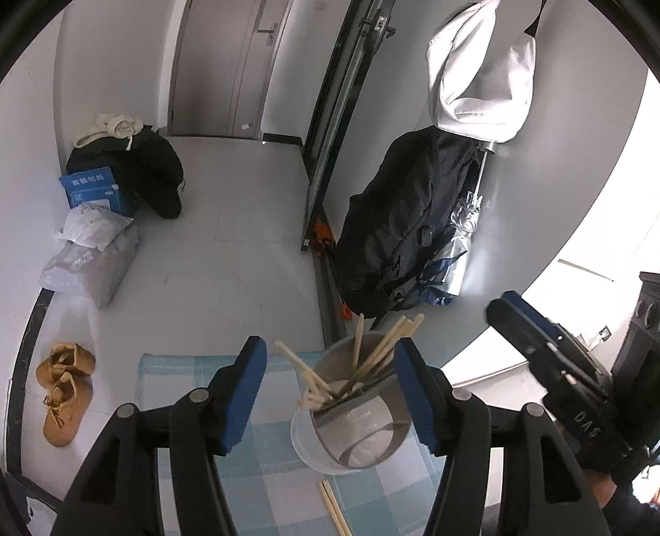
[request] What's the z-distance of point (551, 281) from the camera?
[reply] 36.0 cm.
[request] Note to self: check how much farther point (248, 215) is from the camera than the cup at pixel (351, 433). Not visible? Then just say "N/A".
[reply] 107.3 cm.
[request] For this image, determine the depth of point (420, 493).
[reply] 25.7 cm.
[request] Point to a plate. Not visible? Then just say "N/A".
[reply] N/A
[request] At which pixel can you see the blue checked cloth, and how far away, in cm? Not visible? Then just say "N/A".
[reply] (269, 471), 24.9 cm
